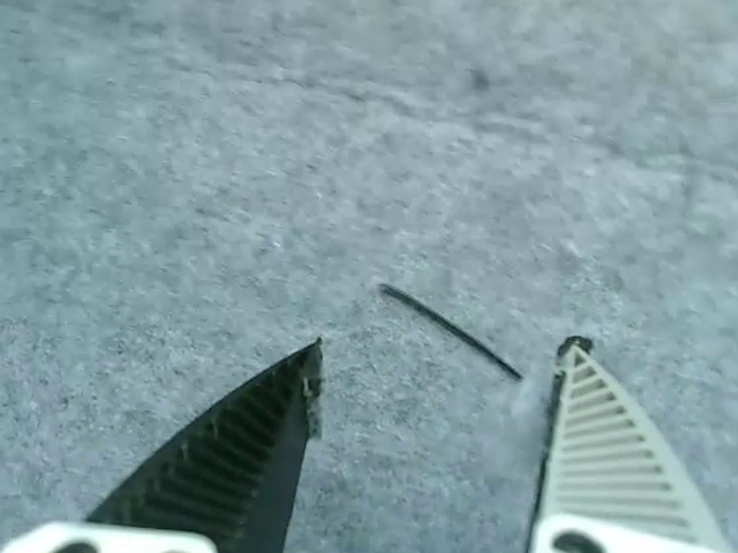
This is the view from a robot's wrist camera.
(1) The surface at (580, 194) — depth?
(A) 109 mm (B) 71 mm (C) 166 mm (D) 46 mm
Solution: C
(2) How far away from the viewer does the thin black strip at (452, 329) sit?
(A) 180 mm (B) 299 mm
Solution: A
(3) Judge whether the surface at (305, 298) lies more than 300 mm away from the camera.
(A) No (B) Yes
Solution: A
